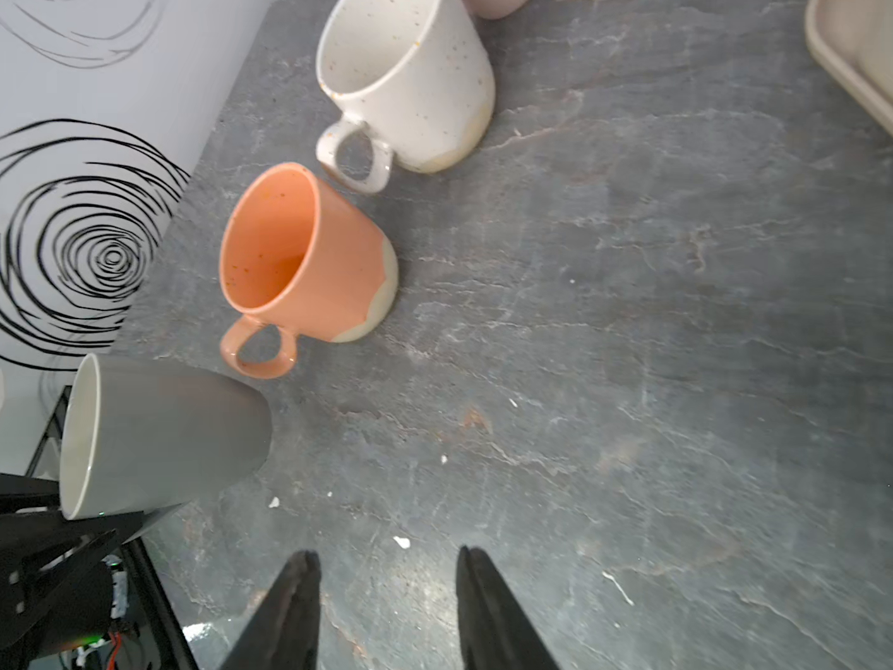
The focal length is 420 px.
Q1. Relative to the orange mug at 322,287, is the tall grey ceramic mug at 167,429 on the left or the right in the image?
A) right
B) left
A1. B

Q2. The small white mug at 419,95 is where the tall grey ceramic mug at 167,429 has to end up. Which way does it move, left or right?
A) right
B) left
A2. A

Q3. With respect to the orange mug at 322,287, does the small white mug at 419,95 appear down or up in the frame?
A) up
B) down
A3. A

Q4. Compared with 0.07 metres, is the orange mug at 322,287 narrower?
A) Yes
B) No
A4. B

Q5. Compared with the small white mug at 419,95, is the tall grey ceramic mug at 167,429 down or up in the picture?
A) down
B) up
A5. A

